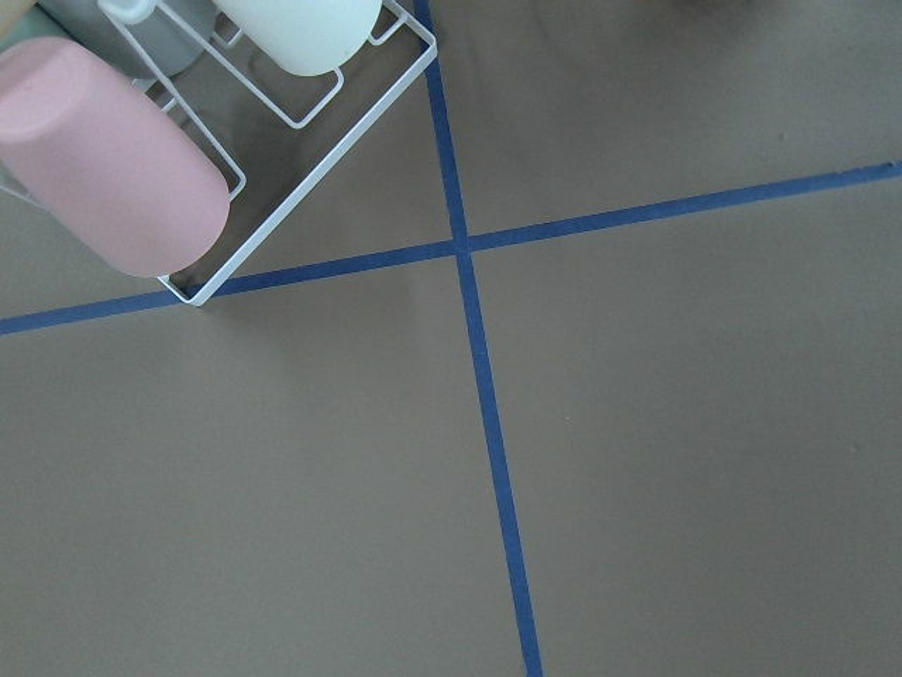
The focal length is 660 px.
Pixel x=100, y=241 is 9.5 cm above the table.
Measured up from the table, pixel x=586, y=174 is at 0.0 cm.
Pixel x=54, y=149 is 14.7 cm above the table.
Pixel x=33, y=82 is 15.9 cm above the table.
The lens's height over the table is 39.8 cm.
